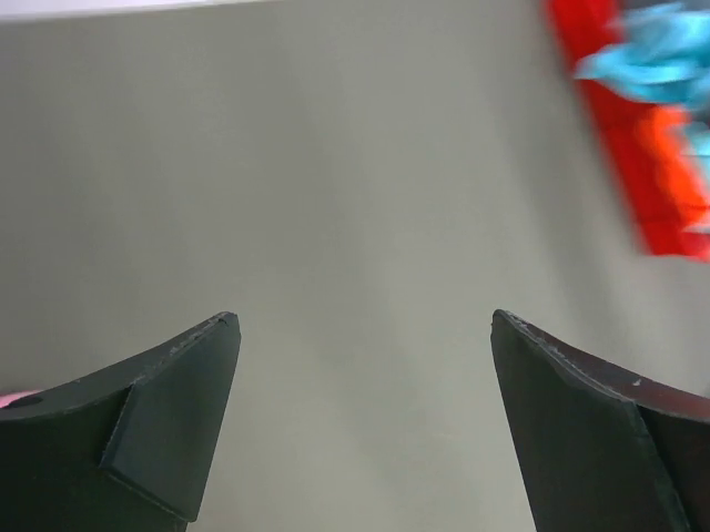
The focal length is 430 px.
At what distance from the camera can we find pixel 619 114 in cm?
58.4

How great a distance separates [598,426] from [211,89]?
398mm

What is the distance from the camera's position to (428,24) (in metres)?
0.511

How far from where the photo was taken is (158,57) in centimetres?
36.4

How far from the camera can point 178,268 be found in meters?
0.356

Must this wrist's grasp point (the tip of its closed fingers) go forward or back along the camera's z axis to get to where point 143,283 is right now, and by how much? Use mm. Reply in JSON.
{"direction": "forward", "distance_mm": 194}

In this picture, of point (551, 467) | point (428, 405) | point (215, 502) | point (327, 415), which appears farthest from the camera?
point (428, 405)

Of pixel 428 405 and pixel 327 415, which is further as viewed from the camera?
pixel 428 405

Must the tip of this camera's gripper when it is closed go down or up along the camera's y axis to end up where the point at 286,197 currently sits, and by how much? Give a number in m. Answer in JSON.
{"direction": "up", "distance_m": 0.084}

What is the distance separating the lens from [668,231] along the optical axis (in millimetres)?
600

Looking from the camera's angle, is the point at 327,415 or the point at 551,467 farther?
the point at 327,415

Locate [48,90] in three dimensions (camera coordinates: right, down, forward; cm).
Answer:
(-23.7, -13.4, 32.5)

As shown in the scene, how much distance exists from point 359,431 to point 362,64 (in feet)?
1.237

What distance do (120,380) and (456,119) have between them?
49.9 centimetres

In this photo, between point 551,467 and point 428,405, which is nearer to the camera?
point 551,467

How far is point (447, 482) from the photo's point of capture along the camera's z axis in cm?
45.3

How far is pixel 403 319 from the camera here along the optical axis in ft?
1.475

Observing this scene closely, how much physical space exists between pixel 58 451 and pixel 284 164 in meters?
0.368

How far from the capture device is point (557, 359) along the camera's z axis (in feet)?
0.326

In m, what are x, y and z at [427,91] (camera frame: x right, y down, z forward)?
(0.077, -0.203, 0.499)

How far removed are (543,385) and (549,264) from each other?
19.59 inches

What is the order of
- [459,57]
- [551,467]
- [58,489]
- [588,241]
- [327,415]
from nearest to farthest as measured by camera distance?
[58,489], [551,467], [327,415], [459,57], [588,241]

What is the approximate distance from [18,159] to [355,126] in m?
0.288

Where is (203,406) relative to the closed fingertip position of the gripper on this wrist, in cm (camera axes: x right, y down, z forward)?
(-4.4, 1.9, -3.2)

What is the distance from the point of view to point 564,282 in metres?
0.570

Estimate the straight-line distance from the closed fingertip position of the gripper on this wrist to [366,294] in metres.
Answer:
0.284

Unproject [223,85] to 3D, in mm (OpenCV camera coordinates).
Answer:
(-124, -163, 388)
